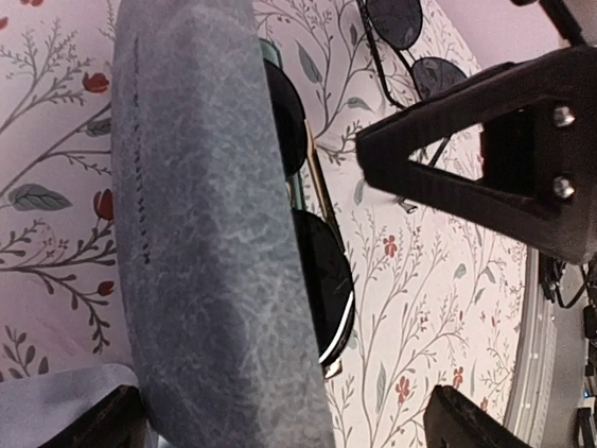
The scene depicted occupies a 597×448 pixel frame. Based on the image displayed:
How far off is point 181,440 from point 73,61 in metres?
0.144

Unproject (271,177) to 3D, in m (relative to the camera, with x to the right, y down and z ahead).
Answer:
(-0.005, -0.008, 0.063)

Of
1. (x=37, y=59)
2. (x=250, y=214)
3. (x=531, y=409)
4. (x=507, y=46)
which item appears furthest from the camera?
(x=507, y=46)

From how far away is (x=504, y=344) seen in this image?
0.305 meters

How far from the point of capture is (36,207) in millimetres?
102

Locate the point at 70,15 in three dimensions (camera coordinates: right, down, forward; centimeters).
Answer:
(-10.1, -9.4, 12.1)

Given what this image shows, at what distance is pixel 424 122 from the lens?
3.98 inches

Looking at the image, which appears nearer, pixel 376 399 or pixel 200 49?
pixel 200 49

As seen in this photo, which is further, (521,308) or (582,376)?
(582,376)

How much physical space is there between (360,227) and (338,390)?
0.089 meters

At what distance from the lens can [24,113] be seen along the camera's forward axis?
104mm

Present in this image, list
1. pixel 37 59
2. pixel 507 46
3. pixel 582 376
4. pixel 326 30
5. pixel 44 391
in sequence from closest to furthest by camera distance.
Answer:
pixel 44 391 < pixel 37 59 < pixel 326 30 < pixel 507 46 < pixel 582 376

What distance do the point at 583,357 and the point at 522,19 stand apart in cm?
73.6

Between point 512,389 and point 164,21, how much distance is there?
41.2 centimetres

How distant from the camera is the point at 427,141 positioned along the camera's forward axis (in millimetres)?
103

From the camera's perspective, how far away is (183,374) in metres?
0.066

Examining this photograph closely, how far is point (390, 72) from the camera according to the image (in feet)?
0.908

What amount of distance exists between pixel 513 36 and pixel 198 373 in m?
0.653

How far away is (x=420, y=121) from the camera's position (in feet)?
0.334

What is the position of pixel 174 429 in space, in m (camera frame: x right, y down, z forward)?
(-0.030, 0.050, 0.075)

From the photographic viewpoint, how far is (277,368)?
5.4 centimetres

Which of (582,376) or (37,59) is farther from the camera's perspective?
(582,376)

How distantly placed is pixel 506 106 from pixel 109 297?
142 mm
